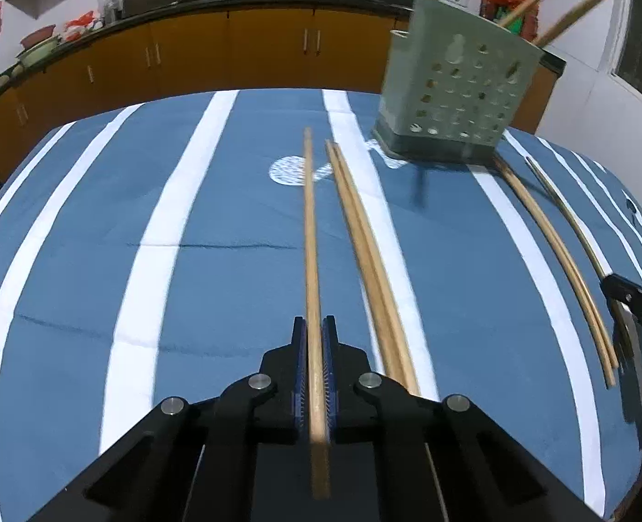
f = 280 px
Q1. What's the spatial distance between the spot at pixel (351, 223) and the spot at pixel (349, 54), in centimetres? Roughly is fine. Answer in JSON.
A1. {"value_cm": 132}

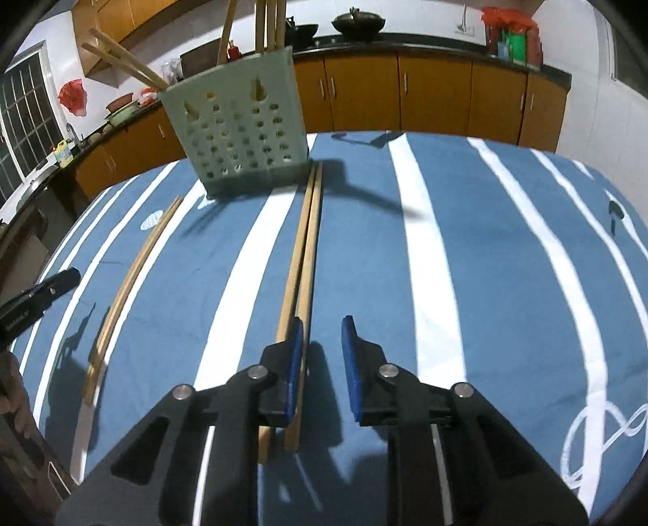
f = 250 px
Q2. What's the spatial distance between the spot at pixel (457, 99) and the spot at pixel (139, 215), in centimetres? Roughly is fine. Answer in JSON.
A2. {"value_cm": 150}

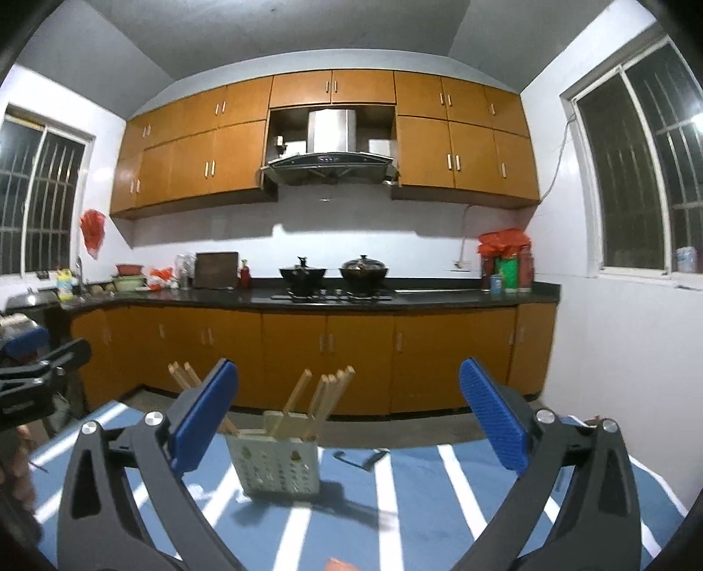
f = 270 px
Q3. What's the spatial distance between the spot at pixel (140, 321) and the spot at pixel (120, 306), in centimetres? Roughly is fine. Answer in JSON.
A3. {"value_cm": 21}

